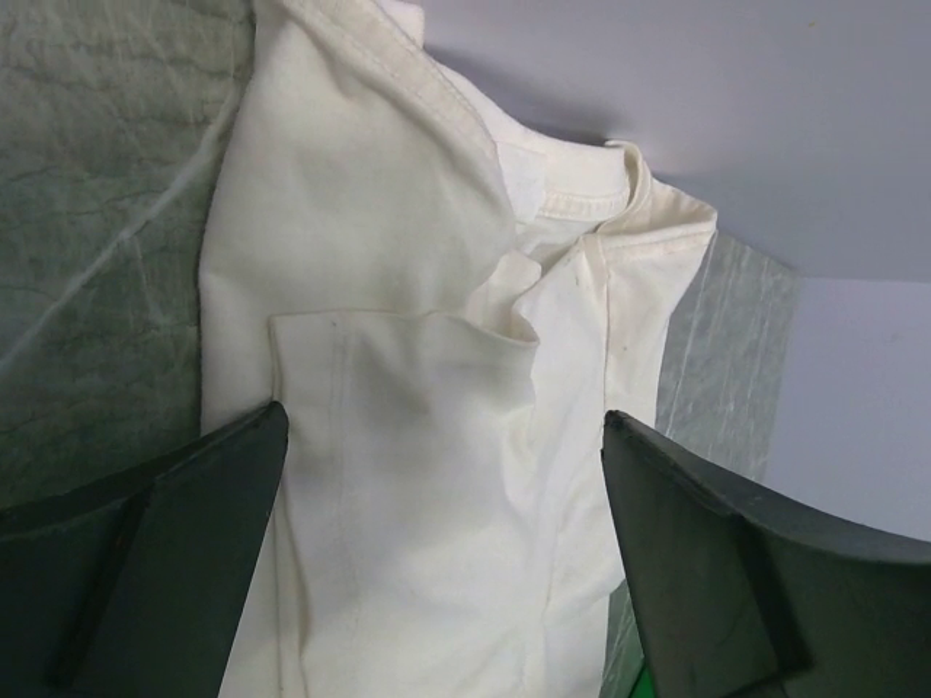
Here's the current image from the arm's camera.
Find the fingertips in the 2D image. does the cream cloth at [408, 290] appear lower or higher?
Higher
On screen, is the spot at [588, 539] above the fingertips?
No
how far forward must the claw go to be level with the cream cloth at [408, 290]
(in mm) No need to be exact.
About 47 mm
